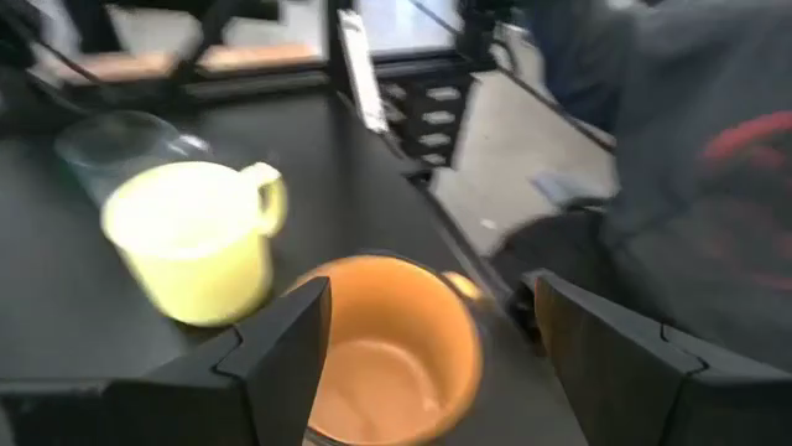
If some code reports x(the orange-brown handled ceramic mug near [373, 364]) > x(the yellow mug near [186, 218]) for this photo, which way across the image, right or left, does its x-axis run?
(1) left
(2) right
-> (2)
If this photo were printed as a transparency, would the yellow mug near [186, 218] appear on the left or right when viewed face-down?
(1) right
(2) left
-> (1)
